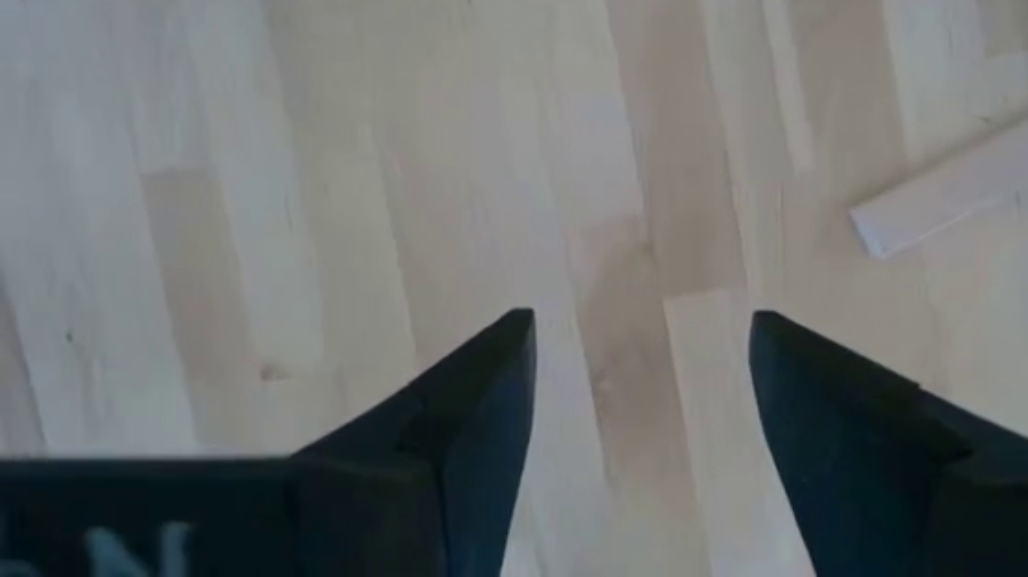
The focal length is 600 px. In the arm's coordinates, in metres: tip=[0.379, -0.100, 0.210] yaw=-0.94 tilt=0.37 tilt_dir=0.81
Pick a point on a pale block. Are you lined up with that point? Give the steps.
Pale block: pixel (975, 179)
Where the gripper would land: (635, 282)
Gap right in the image ≈ 0.178 m
Gap up in the image ≈ 0.056 m
Image right, in the arm's axes = (cos(yaw), sin(yaw)) = (cos(-0.94), sin(-0.94)) = (0.590, -0.808)
Image up, in the arm's axes = (-sin(yaw), cos(yaw)) = (0.808, 0.590)
Move = gap right × image right + gap up × image up = 0.178 × (0.590, -0.808) + 0.056 × (0.808, 0.590) = (0.150, -0.111) m
Goal = tip + move = (0.379, -0.100) + (0.150, -0.111) = (0.529, -0.211) m
Length of the move = √(0.150² + (-0.111)²) = 0.187 m
Lined up (within 0.02 m)? 0.187 ≥ 0.02, so no
